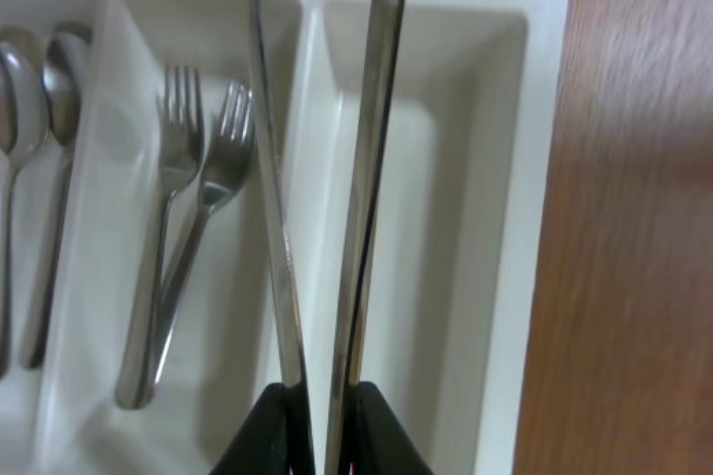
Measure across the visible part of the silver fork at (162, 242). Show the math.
Actual span ≈ 19.5 cm
Edge pixels: (137, 409), (190, 69)
Apparent span = √((190 - 137)² + (409 - 69)²) = 344 px
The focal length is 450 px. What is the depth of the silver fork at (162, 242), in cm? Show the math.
Distance from the camera = focal length · actual span / apparent span = 450 · 19.5 / 344 = 25.5 cm
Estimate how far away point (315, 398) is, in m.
0.245
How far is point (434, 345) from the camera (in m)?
0.234
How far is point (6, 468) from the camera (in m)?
0.218
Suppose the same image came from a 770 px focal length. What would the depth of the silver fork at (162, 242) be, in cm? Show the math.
Distance from the camera = focal length · actual span / apparent span = 770 · 19.5 / 344 = 43.6 cm
